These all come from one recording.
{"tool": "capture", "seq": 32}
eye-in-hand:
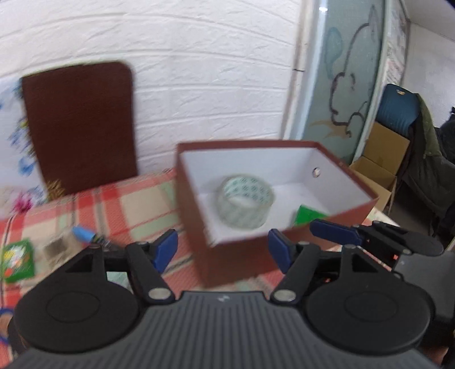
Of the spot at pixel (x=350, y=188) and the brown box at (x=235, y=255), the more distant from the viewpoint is the spot at pixel (x=350, y=188).
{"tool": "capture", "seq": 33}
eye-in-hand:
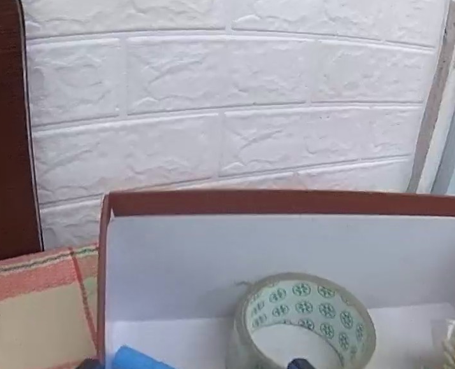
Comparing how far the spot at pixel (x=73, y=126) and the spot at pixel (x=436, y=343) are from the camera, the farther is the spot at pixel (x=73, y=126).
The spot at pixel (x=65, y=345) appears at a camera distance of 28.4 cm.
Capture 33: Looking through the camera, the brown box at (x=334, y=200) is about 28.9 cm away.
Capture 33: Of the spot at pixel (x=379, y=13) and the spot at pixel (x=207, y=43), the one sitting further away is the spot at pixel (x=379, y=13).
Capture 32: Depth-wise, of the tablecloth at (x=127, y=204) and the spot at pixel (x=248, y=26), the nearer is the tablecloth at (x=127, y=204).
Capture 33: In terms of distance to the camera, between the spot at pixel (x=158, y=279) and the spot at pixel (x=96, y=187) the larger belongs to the spot at pixel (x=96, y=187).
